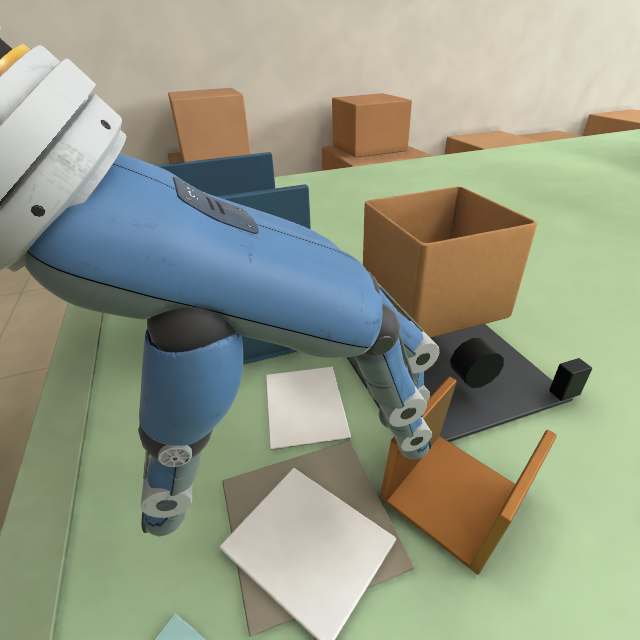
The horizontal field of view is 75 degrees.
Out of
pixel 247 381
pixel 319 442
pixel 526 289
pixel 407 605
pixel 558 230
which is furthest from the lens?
pixel 558 230

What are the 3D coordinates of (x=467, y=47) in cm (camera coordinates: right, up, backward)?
(105.3, 194.6, -294.4)

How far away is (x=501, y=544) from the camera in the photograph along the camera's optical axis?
35.8 centimetres

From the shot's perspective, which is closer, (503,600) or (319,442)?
(503,600)

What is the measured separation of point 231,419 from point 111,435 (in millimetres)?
136

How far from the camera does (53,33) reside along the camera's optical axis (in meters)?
2.19

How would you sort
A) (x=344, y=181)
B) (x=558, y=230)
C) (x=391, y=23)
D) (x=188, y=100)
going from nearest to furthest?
(x=558, y=230) < (x=344, y=181) < (x=188, y=100) < (x=391, y=23)

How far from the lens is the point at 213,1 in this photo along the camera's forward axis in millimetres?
2337

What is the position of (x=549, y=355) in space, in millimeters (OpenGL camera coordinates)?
(312, -48, -560)

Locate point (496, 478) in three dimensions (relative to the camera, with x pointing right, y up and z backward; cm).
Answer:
(17.3, -15.5, -40.3)

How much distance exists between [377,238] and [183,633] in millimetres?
412

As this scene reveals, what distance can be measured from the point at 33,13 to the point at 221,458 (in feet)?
9.09

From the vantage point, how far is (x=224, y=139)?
7.566 ft

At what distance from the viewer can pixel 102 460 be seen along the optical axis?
0.44 m

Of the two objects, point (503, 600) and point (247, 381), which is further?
point (247, 381)

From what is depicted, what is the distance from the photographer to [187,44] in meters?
2.40

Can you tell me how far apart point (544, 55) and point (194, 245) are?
402.6 cm

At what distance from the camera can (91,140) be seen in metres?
0.15

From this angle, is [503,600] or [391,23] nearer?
[503,600]

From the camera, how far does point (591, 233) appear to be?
0.88 metres

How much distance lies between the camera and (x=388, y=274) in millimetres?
478

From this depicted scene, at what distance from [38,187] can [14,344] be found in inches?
88.93

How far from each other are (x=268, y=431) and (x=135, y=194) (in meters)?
0.35
